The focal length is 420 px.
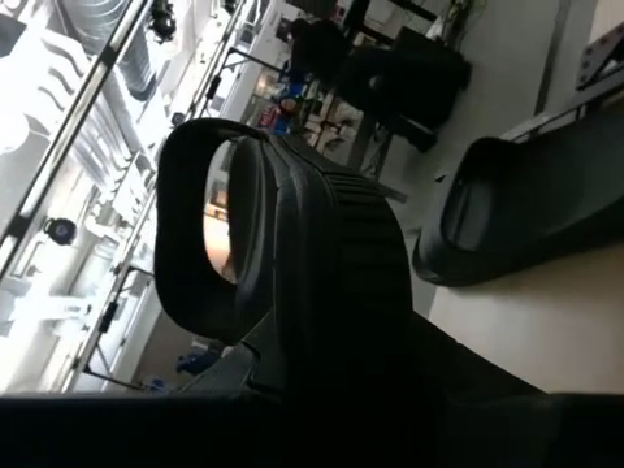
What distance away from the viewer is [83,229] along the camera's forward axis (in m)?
3.979

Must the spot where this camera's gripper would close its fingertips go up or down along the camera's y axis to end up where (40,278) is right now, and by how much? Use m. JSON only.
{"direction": "down", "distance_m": 0.386}

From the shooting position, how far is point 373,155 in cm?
357.1

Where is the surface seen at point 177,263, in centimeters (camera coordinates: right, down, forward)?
(-4.9, 1.1, 15.0)

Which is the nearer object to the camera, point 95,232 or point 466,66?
point 466,66

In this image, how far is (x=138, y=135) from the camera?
421.7 cm

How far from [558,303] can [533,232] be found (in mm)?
44

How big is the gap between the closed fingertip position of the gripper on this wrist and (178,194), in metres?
0.080

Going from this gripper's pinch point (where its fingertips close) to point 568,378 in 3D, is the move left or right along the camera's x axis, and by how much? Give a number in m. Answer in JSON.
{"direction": "right", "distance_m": 0.126}

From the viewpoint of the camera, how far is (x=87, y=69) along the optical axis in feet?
8.880

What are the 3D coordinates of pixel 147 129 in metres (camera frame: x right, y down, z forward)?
(-1.673, -1.062, 4.234)

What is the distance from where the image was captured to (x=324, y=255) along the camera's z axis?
2.84 inches

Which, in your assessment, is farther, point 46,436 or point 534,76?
point 534,76

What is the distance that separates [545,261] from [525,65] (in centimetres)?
266.4

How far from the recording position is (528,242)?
0.250m

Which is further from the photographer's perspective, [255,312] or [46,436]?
[255,312]

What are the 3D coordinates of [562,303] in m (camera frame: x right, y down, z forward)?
(0.143, 0.040, 0.242)

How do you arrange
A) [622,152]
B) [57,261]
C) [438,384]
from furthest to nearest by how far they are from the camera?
1. [57,261]
2. [622,152]
3. [438,384]

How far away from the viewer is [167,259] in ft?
0.491

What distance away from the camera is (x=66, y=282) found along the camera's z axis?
12.777 feet

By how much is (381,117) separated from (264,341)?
336.7 cm

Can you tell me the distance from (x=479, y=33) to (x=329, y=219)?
3875mm

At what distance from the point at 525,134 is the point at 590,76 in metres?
0.301

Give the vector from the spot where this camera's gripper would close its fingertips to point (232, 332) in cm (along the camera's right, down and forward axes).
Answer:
(-3.6, 1.5, 3.8)

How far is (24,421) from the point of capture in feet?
0.107

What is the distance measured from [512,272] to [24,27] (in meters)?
2.755

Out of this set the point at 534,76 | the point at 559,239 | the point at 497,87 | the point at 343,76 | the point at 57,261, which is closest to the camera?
the point at 559,239
